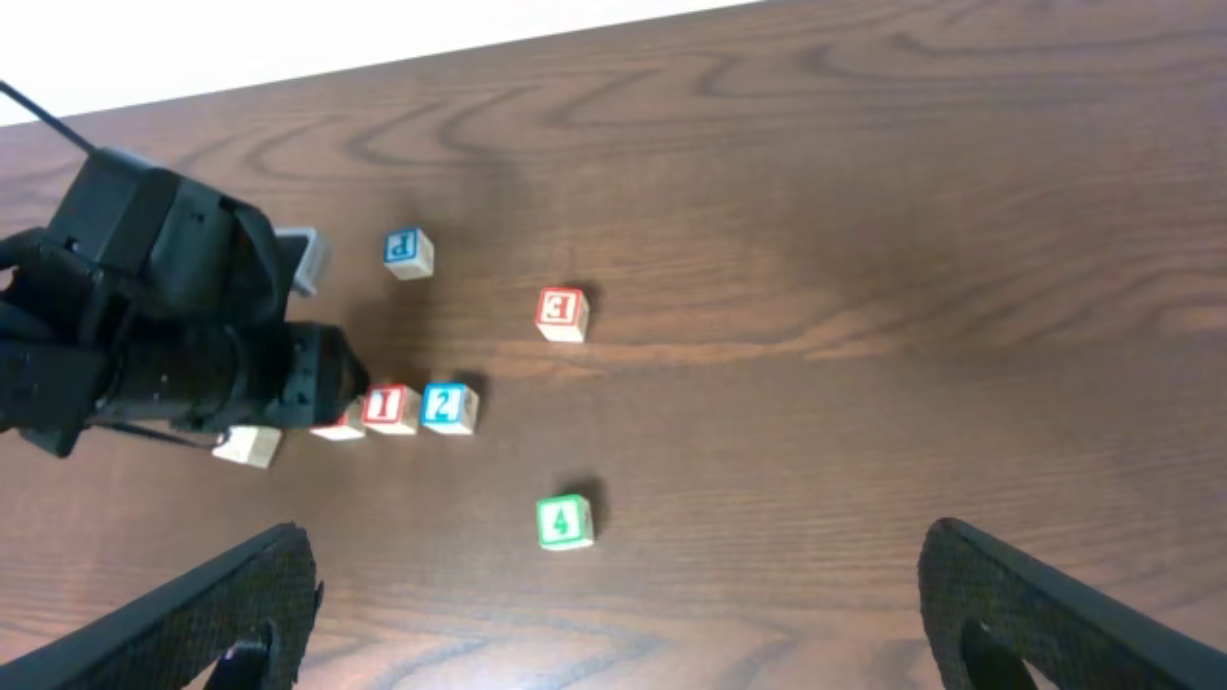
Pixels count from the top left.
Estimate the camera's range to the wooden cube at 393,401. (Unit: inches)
That's 17.9 inches.
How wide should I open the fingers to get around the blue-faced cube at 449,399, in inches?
I'd estimate 1.5 inches.
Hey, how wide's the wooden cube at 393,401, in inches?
I'd say 1.5 inches.
